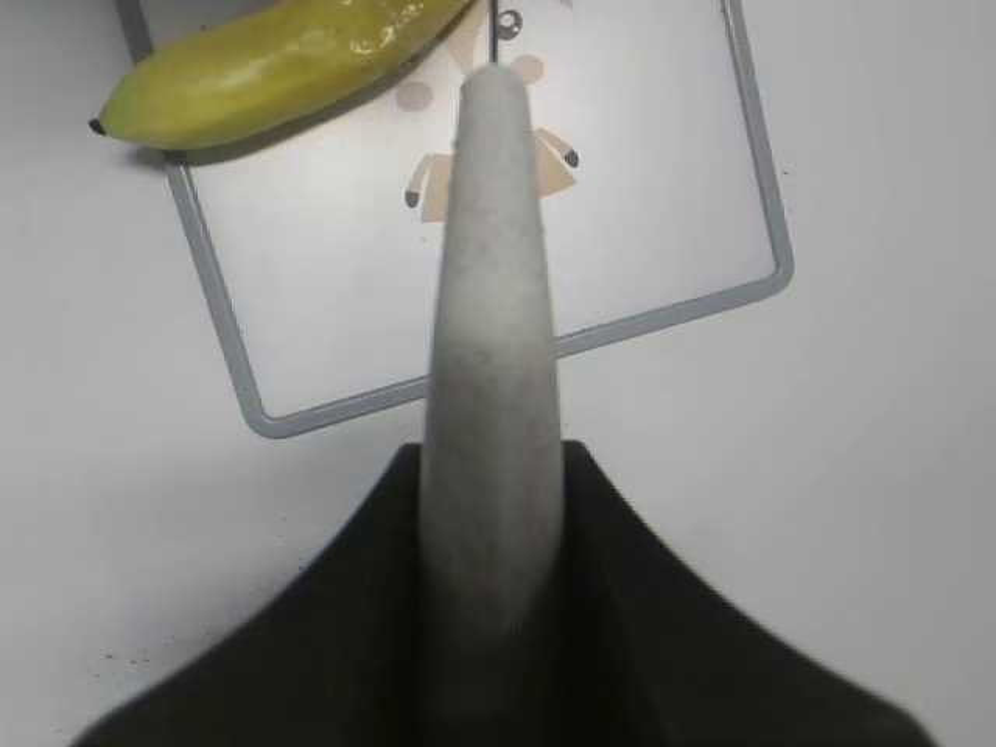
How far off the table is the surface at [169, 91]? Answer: 3.7cm
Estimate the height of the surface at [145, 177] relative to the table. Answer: 0.0cm
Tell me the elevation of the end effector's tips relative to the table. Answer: 17.8cm
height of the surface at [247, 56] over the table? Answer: 3.7cm
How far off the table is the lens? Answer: 29.6cm
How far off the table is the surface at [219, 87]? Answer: 3.7cm
